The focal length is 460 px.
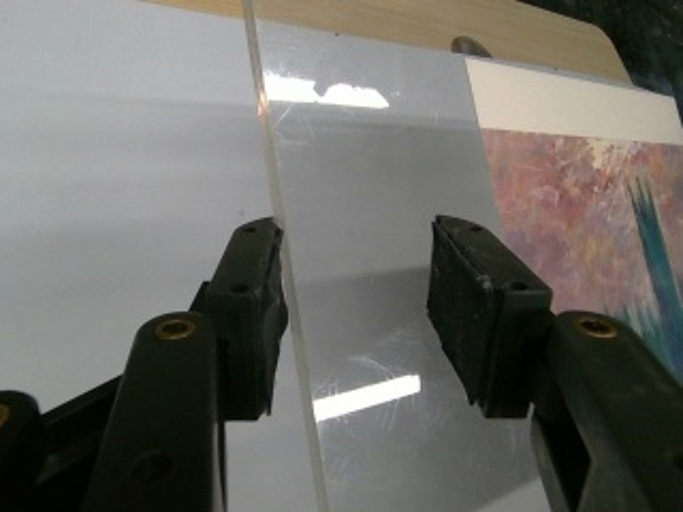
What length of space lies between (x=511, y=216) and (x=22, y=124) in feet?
0.57

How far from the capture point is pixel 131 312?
165 mm

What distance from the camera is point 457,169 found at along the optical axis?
131 mm

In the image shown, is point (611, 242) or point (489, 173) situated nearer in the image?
point (489, 173)

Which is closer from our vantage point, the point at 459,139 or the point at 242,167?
the point at 459,139

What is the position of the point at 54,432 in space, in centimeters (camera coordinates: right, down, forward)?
(-3.8, 2.3, 5.9)

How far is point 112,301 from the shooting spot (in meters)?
0.16

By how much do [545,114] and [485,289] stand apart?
4.12 inches

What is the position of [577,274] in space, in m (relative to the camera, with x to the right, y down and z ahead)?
(0.073, 0.006, 0.145)

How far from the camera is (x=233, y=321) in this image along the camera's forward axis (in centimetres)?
7.6

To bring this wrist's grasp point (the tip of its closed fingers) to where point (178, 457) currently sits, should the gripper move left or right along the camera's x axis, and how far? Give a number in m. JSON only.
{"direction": "left", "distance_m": 0.018}

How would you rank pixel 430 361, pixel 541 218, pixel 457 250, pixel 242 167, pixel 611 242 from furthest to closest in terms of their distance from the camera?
1. pixel 242 167
2. pixel 611 242
3. pixel 541 218
4. pixel 430 361
5. pixel 457 250

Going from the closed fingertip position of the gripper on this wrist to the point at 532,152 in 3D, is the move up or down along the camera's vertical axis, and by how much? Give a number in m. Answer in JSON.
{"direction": "up", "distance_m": 0.028}

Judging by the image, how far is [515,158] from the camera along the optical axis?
0.14 m

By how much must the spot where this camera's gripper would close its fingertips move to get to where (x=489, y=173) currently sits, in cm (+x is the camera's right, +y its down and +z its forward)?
(4.2, -1.9, 2.8)

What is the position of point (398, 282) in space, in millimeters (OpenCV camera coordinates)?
(14, 7, 119)

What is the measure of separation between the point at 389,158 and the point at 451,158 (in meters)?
0.02

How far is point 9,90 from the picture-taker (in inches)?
6.69

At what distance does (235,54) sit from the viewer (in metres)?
0.23

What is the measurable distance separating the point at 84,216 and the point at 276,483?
12.2cm

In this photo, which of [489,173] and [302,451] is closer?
[489,173]

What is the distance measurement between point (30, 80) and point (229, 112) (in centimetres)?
7.9

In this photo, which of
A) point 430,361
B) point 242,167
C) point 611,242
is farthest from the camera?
point 242,167

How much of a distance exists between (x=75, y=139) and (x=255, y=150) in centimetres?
7.4

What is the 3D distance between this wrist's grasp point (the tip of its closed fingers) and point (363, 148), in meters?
0.03

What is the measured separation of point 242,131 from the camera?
215 mm

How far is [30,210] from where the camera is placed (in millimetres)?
160
